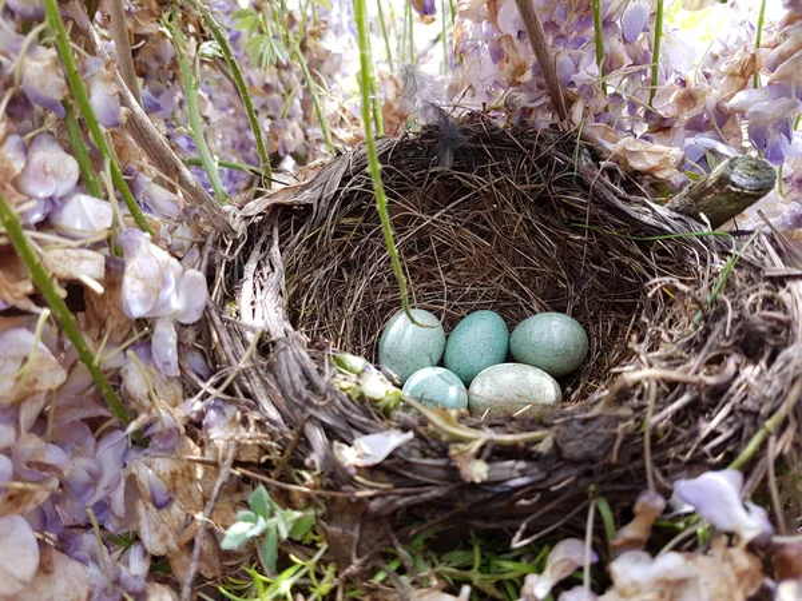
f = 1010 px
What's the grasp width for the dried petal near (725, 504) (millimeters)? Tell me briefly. I'd put it at 12 mm.
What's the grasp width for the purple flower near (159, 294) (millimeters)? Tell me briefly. I'd put it at 21 mm.
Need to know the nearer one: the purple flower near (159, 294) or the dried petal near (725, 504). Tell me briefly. The dried petal is in front.
